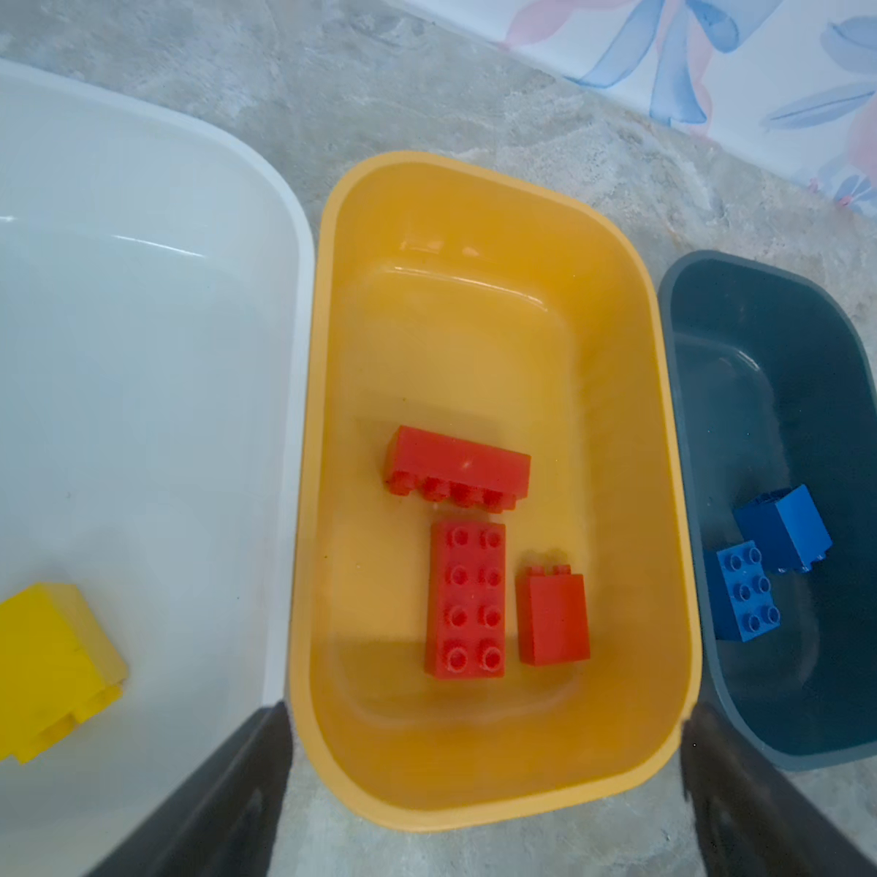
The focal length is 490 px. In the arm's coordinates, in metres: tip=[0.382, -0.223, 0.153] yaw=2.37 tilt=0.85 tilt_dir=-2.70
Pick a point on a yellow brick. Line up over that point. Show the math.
Yellow brick: at (26, 671)
Spot straight below the gripper: (365, 673)
Offset right in the image ≈ -0.108 m
Offset up in the image ≈ 0.006 m
Image right, in the arm's axes = (cos(yaw), sin(yaw)) = (cos(2.37), sin(2.37)) = (-0.717, 0.697)
Image up, in the arm's axes = (-sin(yaw), cos(yaw)) = (-0.697, -0.717)
Move = offset right × image right + offset up × image up = -0.108 × (-0.717, 0.697) + 0.006 × (-0.697, -0.717) = (0.073, -0.080) m
Goal = tip + move = (0.382, -0.223) + (0.073, -0.080) = (0.455, -0.303) m
Distance to move = √(0.073² + (-0.080)²) = 0.108 m
Already lined up (within 0.02 m)? 0.108 ≥ 0.02, so no
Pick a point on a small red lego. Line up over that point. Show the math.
Small red lego: at (470, 473)
Spot straight below the gripper: (365, 673)
Offset right in the image ≈ 0.034 m
Offset up in the image ≈ 0.078 m
Image right, in the arm's axes = (cos(yaw), sin(yaw)) = (cos(2.37), sin(2.37)) = (-0.717, 0.697)
Image up, in the arm's axes = (-sin(yaw), cos(yaw)) = (-0.697, -0.717)
Move = offset right × image right + offset up × image up = 0.034 × (-0.717, 0.697) + 0.078 × (-0.697, -0.717) = (-0.079, -0.032) m
Goal = tip + move = (0.382, -0.223) + (-0.079, -0.032) = (0.303, -0.255) m
Distance to move = √((-0.079)² + (-0.032)²) = 0.085 m
Already lined up (within 0.02 m)? 0.085 ≥ 0.02, so no
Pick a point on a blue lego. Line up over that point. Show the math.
Blue lego: at (782, 522)
Spot straight below the gripper: (365, 673)
Offset right in the image ≈ 0.234 m
Offset up in the image ≈ 0.070 m
Image right, in the arm's axes = (cos(yaw), sin(yaw)) = (cos(2.37), sin(2.37)) = (-0.717, 0.697)
Image up, in the arm's axes = (-sin(yaw), cos(yaw)) = (-0.697, -0.717)
Move = offset right × image right + offset up × image up = 0.234 × (-0.717, 0.697) + 0.070 × (-0.697, -0.717) = (-0.217, 0.113) m
Goal = tip + move = (0.382, -0.223) + (-0.217, 0.113) = (0.165, -0.110) m
Distance to move = √((-0.217)² + 0.113²) = 0.245 m
Already lined up (within 0.02 m)? 0.245 ≥ 0.02, so no
